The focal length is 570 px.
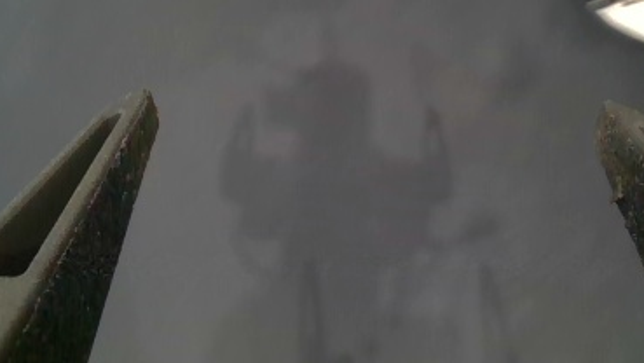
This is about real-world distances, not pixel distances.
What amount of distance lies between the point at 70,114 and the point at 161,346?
0.150 metres

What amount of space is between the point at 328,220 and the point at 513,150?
0.117 m

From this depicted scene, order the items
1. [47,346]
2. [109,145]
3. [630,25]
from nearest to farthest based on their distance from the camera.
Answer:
[47,346] < [109,145] < [630,25]

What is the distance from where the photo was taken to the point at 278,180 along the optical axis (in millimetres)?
335

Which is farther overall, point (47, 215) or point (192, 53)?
point (192, 53)

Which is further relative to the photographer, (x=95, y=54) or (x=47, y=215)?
(x=95, y=54)

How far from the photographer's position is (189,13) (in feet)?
1.025

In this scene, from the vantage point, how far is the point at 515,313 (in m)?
0.357

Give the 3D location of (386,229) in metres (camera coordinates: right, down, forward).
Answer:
(0.039, 0.028, 0.344)

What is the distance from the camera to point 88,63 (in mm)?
317

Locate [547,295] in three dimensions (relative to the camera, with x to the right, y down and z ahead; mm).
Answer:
(139, 70, 355)

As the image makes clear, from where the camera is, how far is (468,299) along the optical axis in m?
0.355

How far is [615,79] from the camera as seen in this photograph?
1.069ft

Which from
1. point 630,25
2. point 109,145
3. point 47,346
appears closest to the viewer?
point 47,346

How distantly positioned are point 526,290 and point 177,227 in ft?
0.708

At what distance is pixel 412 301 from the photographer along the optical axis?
35.4cm

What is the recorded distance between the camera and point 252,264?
34.6cm

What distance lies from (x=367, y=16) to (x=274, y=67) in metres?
0.060

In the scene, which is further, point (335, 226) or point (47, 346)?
point (335, 226)

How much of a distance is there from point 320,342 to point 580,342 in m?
0.163

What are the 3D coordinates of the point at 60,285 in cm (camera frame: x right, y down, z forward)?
(-3.7, 1.4, 8.1)

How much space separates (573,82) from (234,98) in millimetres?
198

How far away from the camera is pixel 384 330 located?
35.8cm
